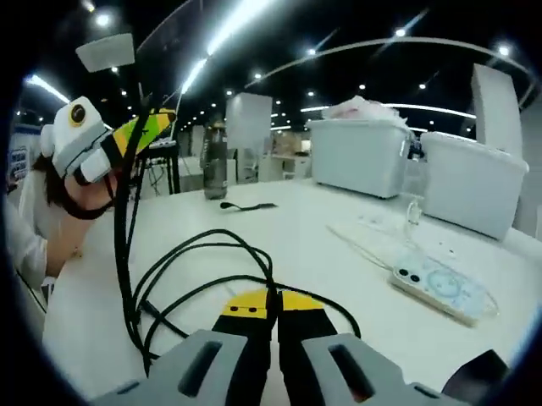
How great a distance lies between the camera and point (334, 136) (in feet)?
2.122

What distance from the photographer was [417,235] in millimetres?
293

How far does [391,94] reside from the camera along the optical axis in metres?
3.306

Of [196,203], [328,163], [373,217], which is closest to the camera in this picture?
[373,217]

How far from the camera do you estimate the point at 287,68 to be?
330.4cm

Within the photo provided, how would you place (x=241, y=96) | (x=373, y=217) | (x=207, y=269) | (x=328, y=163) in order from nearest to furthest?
(x=207, y=269) < (x=373, y=217) < (x=328, y=163) < (x=241, y=96)

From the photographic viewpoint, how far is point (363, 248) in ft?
0.850

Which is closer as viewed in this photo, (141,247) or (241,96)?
(141,247)

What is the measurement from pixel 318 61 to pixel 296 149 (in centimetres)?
224.3

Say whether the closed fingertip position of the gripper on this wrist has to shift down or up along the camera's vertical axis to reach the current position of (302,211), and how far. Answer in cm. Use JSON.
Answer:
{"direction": "up", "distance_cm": 3.6}

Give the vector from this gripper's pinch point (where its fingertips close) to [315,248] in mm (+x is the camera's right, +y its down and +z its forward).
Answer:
(42, 12, 136)

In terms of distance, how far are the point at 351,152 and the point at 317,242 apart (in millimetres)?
463

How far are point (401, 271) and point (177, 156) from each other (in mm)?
960

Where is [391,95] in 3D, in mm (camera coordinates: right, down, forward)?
(2899, -2837, 3344)

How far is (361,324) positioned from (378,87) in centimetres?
490.4

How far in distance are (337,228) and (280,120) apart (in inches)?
231.94

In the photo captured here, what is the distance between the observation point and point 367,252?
0.813 feet

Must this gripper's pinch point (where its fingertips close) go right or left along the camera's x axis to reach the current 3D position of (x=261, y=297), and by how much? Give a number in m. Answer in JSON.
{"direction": "left", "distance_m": 0.022}

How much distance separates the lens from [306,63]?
296.2 centimetres

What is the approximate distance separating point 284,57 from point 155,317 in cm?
409.3

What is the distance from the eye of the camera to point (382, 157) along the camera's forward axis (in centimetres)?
52.3

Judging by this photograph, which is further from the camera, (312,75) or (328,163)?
(312,75)

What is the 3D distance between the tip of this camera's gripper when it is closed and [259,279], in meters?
0.076

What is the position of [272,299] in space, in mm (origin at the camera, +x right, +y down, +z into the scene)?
(-5, 58, 98)

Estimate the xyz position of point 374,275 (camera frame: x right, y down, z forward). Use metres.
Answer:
(0.121, 0.092, 0.193)

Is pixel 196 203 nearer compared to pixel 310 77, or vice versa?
pixel 196 203

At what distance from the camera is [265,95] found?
190.17 inches
